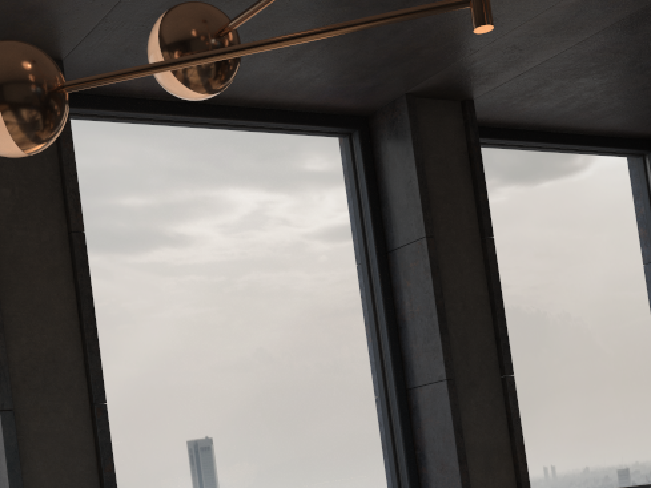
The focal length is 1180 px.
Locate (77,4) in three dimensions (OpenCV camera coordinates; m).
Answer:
(-0.77, -0.74, 3.80)

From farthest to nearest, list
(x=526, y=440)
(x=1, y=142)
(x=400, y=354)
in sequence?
(x=526, y=440), (x=400, y=354), (x=1, y=142)

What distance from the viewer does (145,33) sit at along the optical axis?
4092 millimetres

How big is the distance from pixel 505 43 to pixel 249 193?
113 cm

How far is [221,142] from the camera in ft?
15.9

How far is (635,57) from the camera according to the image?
5129 millimetres

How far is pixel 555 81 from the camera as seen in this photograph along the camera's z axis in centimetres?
526

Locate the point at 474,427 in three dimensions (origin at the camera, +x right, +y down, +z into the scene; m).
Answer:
(0.62, 0.76, 4.89)

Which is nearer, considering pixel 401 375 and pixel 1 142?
pixel 1 142

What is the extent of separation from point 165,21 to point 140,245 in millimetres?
2167

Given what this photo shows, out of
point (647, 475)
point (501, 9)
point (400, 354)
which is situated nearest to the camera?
point (501, 9)

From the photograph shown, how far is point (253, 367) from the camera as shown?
15.3 feet

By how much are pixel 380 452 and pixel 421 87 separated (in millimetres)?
1513

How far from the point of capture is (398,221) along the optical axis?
5099mm

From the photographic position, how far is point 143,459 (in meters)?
4.27

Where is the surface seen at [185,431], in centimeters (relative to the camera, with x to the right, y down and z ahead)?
(-53, 71, 440)

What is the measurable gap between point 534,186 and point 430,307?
1.21 metres

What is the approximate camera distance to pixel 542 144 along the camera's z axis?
5.91 metres

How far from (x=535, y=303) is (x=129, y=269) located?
2.11 m

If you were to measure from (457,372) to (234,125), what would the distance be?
4.47 feet

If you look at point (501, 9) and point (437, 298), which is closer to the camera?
point (501, 9)

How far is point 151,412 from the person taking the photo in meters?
4.34

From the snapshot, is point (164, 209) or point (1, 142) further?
point (164, 209)
